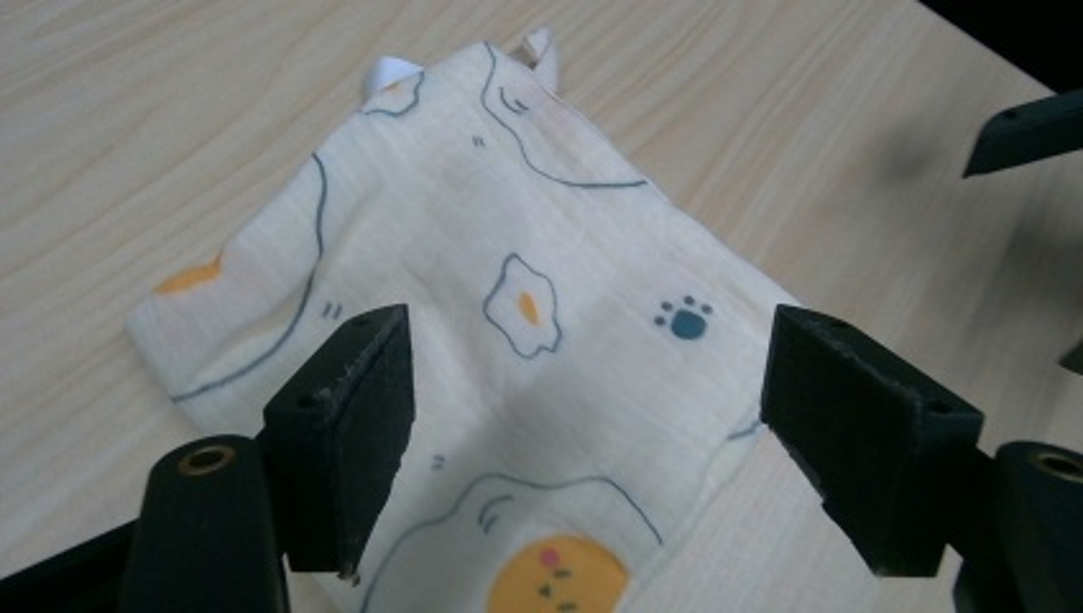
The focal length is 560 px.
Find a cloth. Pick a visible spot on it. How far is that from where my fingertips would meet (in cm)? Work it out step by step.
Where the fingertips would meet: at (588, 343), depth ≈ 11.4 cm
Cloth: at (468, 210), depth ≈ 16.7 cm
Forward = object depth − fingertip depth = 16.7 − 11.4 = 5.3 cm
Right of the fingertips ≈ -3.2 cm
Down from the fingertips ≈ -3.6 cm
Total distance = √(forward² + right² + down²) = √(5.3² + (-3.2)² + (-3.6)²) = 7.2 cm
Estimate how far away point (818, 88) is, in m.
0.24
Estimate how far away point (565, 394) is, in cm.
15.3
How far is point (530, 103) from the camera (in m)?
0.18
